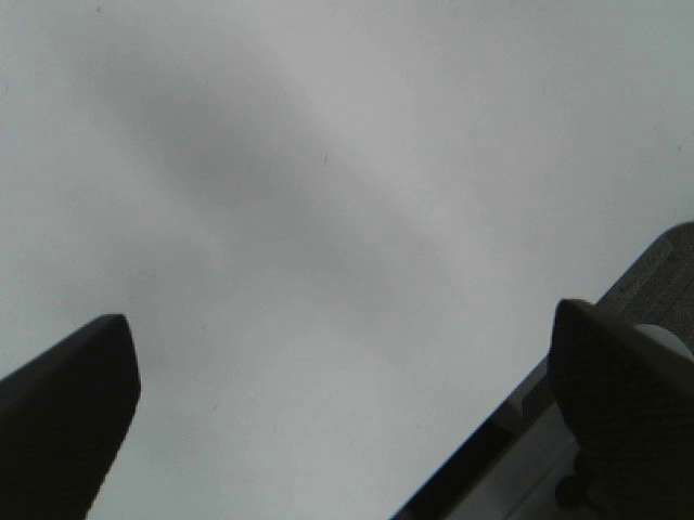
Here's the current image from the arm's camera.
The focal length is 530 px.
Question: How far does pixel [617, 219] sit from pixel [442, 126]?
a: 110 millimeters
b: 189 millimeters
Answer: a

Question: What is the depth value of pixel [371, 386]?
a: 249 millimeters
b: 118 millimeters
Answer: a

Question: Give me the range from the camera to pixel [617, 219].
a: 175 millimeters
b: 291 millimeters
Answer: b

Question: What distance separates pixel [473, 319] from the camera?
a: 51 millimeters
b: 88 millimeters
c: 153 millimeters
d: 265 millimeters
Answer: d

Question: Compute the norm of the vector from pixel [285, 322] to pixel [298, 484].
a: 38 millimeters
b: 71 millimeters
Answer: b

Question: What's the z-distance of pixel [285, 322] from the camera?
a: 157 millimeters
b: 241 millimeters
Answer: b

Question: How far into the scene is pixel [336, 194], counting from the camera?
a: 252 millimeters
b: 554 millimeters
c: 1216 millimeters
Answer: a

